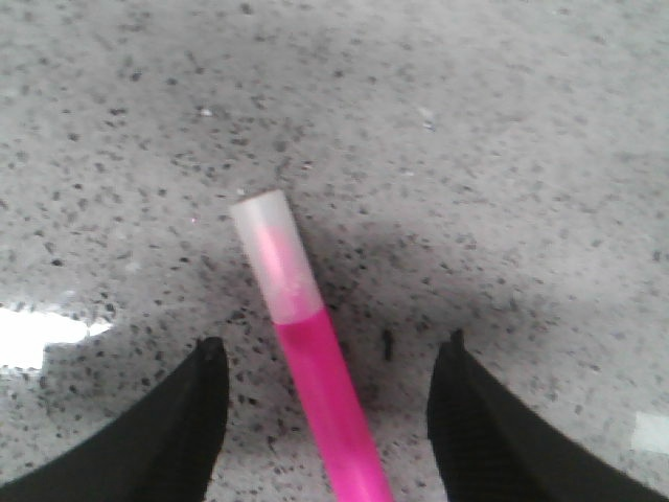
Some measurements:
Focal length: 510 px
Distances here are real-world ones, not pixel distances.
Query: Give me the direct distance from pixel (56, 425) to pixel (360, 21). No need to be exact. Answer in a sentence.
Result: The Euclidean distance from pixel (56, 425) to pixel (360, 21) measures 14 centimetres.
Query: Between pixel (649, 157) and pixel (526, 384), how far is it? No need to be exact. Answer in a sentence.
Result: Measured point to point, pixel (526, 384) and pixel (649, 157) are 9 centimetres apart.
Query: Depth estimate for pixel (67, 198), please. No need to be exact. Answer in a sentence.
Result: The distance between the lens and pixel (67, 198) is 14 centimetres.
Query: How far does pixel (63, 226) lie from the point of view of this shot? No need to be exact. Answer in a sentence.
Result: The z-distance from the camera to pixel (63, 226) is 14 centimetres.
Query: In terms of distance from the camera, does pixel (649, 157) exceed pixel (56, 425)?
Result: Yes
